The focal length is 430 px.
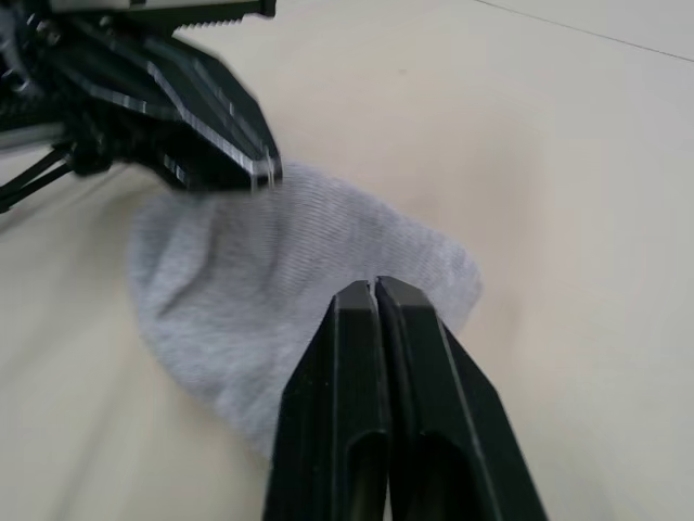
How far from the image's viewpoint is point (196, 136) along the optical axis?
0.338 feet

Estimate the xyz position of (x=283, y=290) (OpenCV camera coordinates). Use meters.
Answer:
(-0.020, 0.011, 0.133)

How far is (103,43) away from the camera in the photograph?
11.5 centimetres

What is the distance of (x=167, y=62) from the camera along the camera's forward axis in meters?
0.104

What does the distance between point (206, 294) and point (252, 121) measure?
58 millimetres

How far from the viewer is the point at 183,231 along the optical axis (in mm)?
128

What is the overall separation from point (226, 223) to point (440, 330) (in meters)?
0.081

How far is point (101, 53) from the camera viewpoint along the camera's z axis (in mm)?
114

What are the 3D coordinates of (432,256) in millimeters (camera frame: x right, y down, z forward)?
(25, 0, 125)

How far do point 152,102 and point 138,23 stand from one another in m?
0.051

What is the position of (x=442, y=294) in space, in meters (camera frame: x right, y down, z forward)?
(0.027, 0.011, 0.123)

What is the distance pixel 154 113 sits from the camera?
0.328 ft

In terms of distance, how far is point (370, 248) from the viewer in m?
0.128

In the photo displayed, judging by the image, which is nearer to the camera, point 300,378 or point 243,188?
point 300,378

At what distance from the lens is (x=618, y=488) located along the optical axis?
0.323 feet

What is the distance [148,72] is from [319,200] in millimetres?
54

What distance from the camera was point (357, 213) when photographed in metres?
0.126

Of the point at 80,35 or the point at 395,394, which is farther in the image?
the point at 80,35

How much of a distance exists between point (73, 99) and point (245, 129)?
0.062 m
